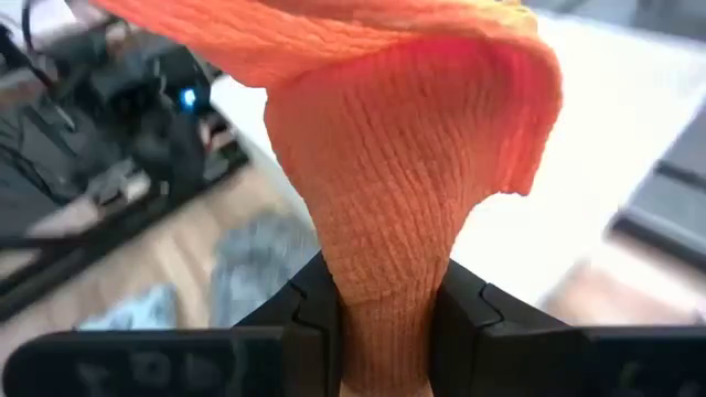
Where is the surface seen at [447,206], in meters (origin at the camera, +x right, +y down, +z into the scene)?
(0.019, 0.002, 0.073)

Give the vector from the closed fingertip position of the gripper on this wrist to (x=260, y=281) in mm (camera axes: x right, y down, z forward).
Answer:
(-120, 82, 324)

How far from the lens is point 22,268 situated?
56.4 centimetres

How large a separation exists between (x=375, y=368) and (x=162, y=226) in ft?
1.967

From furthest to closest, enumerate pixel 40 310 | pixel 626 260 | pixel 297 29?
pixel 40 310, pixel 626 260, pixel 297 29

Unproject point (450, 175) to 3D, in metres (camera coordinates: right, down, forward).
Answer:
(0.020, -0.004, 0.072)

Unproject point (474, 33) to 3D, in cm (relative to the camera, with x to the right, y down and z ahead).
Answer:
(2.2, -3.0, 6.5)

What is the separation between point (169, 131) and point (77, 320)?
32.2cm

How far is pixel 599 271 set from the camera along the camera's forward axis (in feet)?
1.312

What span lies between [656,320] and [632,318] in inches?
0.81

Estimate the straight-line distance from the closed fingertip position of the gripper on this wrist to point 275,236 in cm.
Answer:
33.0

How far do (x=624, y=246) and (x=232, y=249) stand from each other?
1.558 feet

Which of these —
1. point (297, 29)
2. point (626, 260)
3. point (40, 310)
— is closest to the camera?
point (297, 29)

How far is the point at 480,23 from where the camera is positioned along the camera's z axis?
0.064 metres

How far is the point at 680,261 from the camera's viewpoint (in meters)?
0.390

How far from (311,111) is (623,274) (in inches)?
18.04

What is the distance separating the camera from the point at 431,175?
0.236 ft

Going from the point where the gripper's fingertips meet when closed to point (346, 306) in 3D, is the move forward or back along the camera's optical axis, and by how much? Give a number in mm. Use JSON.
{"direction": "back", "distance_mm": 32}

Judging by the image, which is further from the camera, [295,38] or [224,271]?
[224,271]

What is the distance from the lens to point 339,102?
67mm

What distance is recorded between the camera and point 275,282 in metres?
0.420

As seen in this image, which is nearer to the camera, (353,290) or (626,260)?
(353,290)

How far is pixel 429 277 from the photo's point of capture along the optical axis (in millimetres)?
76

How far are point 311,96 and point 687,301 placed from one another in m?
0.473

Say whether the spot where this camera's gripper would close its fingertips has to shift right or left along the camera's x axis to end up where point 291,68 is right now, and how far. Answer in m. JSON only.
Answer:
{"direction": "left", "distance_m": 0.022}

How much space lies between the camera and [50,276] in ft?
1.788

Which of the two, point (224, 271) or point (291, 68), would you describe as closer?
point (291, 68)
